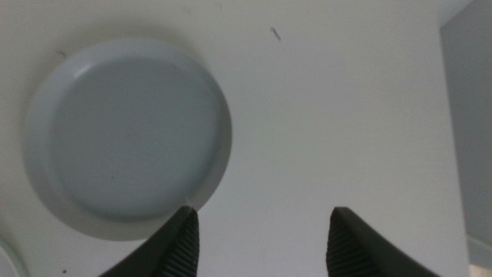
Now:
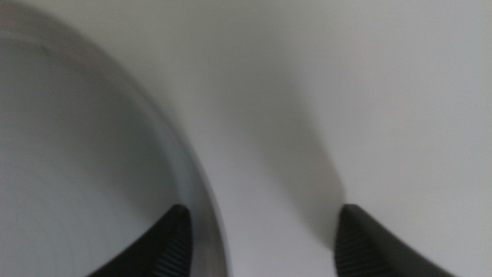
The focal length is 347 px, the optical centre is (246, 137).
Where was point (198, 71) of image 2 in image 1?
[234, 76]
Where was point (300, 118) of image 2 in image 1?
[268, 99]
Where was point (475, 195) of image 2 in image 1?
[325, 134]
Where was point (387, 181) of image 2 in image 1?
[296, 125]
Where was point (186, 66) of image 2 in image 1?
[229, 73]
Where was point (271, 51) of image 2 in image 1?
[261, 74]
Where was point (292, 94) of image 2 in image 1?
[267, 90]
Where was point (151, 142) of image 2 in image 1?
[211, 98]
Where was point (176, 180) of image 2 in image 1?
[218, 114]
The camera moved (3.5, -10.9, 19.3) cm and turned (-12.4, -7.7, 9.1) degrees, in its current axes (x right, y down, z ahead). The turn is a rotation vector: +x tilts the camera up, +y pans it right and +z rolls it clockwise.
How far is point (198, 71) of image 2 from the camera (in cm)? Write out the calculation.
Match in image 1: (234, 76)
Lens distortion: small
Corrected for the turn = (234, 76) rotated by (12.4, 7.7, -9.1) degrees = (265, -7)
Disparity in y = -7 − 71 = -78 px
Pixels from centre = -7 − 137 = -144 px
Depth = (focal length × move down − pixels from centre × move ahead) / disparity = (347 × (-10.9) − (-144) × 19.3) / (-78) = (-3782.3 − (-2779.2)) / (-78) = -1003.1 / (-78) = 12.9 cm
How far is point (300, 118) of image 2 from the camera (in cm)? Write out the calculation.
Match in image 1: (268, 99)
Lens distortion: small
Corrected for the turn = (268, 99) rotated by (12.4, 7.7, -9.1) degrees = (305, 12)
Disparity in y = 12 − 118 = -106 px
Pixels from centre = 12 − 137 = -125 px
Depth = (focal length × move down − pixels from centre × move ahead) / disparity = (347 × (-10.9) − (-125) × 19.3) / (-106) = (-3782.3 − (-2412.5)) / (-106) = -1369.8 / (-106) = 12.9 cm
